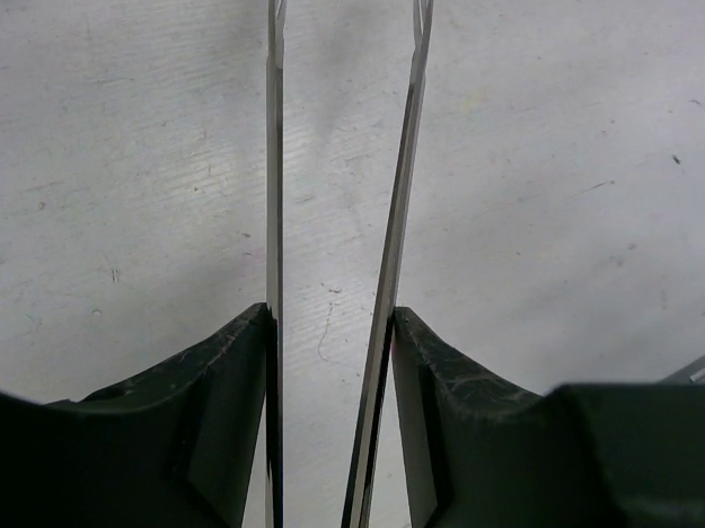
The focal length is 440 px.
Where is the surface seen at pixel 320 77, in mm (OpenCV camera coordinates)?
(-17, -101, 240)

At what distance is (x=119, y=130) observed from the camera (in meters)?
0.212

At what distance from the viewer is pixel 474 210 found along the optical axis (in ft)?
0.899

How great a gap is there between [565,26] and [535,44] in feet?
0.091

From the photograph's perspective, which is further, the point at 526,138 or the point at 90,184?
the point at 526,138

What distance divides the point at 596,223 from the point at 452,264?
0.114m

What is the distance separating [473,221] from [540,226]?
5.1cm

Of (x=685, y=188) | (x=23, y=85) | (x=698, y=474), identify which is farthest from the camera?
(x=685, y=188)

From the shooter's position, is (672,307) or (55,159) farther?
(672,307)

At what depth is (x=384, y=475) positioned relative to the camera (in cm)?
26.5

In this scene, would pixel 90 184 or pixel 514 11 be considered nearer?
pixel 90 184

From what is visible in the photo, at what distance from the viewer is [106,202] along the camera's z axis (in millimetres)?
212

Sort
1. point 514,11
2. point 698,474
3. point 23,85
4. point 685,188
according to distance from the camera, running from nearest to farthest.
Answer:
point 698,474 < point 23,85 < point 514,11 < point 685,188

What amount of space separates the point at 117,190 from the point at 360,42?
0.496ft

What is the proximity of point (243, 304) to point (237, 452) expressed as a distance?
135 millimetres

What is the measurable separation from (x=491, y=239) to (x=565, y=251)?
2.33 inches

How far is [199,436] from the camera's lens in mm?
79

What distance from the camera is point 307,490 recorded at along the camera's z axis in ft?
0.823

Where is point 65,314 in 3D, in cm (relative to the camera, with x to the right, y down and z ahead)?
(-13.8, 2.4, 20.9)

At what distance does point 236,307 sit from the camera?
0.234 meters

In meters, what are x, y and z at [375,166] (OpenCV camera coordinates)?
(0.013, -0.055, 0.253)

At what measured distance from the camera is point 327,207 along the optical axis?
246 millimetres

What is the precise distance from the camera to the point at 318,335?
0.248 m
